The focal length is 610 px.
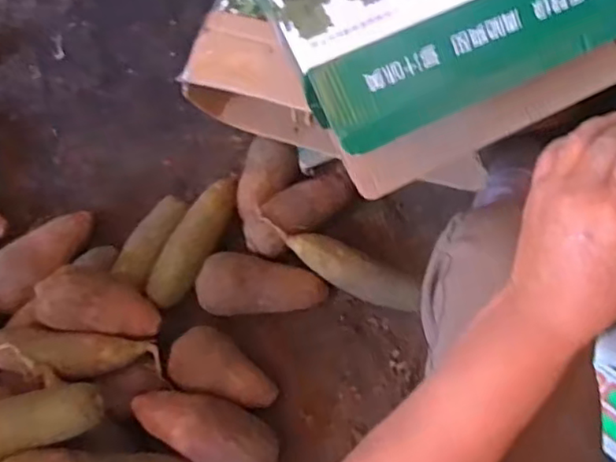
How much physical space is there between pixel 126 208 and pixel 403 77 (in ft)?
1.775

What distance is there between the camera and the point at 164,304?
2.670 feet

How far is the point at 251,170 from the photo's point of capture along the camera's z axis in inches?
34.34

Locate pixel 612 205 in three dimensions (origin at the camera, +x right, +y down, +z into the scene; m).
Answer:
(0.170, -0.014, 0.317)

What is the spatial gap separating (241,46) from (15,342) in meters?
0.409

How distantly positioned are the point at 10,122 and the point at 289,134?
1.506ft

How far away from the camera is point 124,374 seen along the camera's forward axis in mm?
774

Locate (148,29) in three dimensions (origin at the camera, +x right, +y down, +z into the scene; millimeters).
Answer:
(-248, -331, 1023)

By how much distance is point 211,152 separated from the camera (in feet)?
3.141

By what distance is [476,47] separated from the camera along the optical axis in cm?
54.2

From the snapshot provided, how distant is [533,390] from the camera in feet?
1.099

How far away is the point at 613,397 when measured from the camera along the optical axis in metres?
0.702

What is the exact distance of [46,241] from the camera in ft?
2.849

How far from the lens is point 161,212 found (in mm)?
883

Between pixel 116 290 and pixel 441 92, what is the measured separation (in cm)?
46.5

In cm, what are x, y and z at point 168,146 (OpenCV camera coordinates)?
(-20.2, -13.3, 97.3)
